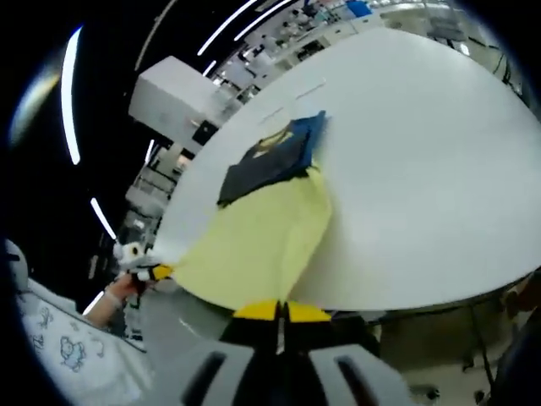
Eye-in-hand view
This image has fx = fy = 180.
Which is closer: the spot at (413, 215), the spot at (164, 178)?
Going with the spot at (413, 215).
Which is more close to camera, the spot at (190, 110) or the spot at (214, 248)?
The spot at (214, 248).
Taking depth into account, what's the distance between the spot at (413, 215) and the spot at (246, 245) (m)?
0.24 metres or so.
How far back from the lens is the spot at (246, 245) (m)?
0.27 metres, roughly.
